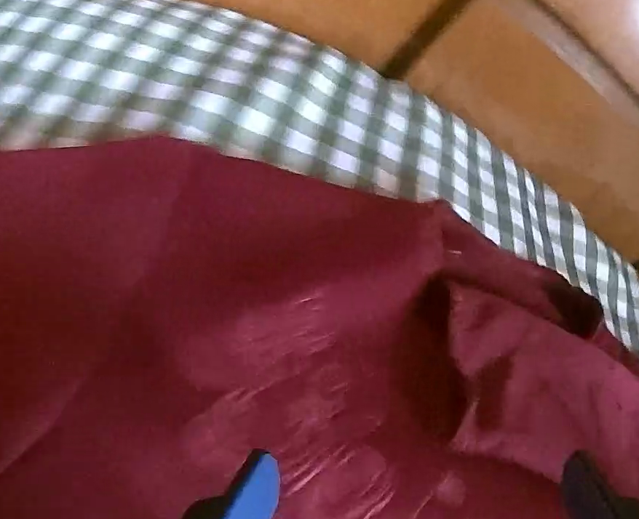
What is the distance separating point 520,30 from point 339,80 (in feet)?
0.48

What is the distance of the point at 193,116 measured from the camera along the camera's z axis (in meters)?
0.23

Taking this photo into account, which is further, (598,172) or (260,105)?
(598,172)

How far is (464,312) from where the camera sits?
0.21 meters

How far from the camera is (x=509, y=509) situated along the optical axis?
0.16m

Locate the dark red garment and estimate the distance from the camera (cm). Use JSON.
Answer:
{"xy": [203, 329], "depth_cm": 15.7}

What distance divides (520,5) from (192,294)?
30.5 cm

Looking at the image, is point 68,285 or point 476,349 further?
point 476,349

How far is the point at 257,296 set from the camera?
173 millimetres

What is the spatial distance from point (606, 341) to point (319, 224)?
0.744ft

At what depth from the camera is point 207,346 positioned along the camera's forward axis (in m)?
0.15

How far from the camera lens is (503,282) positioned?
0.25m

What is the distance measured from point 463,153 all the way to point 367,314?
19.0 cm

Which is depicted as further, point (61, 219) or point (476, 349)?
point (476, 349)

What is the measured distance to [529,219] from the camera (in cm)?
32.9

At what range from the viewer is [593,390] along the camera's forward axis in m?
0.21

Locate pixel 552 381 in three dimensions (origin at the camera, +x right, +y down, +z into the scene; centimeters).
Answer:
(11.9, 6.1, 20.4)

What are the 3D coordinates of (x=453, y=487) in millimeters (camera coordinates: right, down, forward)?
(51, 91, 159)
